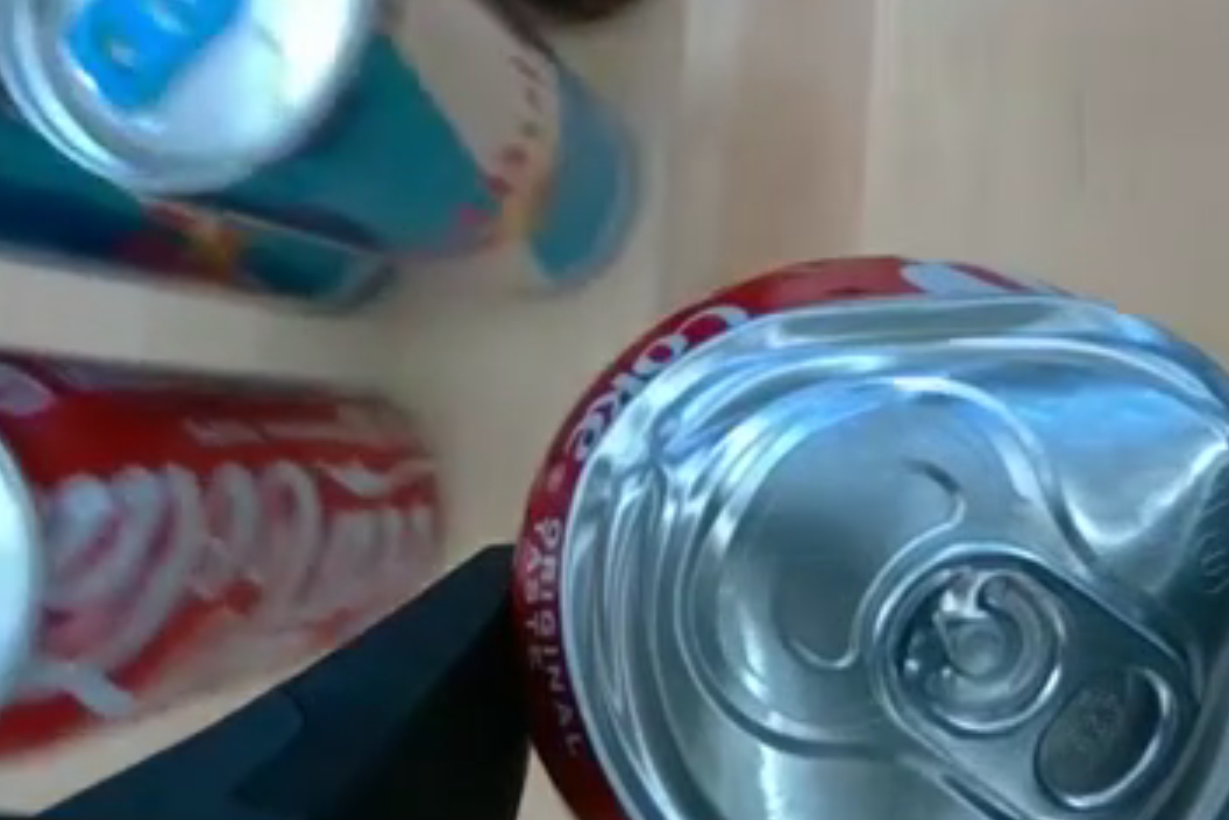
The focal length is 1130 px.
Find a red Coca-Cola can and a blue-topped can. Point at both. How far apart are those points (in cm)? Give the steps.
Red Coca-Cola can: pixel (40, 539), depth ≈ 15.3 cm
Blue-topped can: pixel (256, 54), depth ≈ 13.9 cm
Offset in the image plane ≈ 7.2 cm
Depth offset = 15.3 - 13.9 = 1.4 cm
Distance = √(offset in the image plane² + depth offset²) = √(7.2² + 1.4²) = 7.3 cm
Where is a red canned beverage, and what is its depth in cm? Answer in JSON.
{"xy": [916, 546], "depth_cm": 7.8}
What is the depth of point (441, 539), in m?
0.273
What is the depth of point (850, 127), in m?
0.408
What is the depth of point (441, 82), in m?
0.159
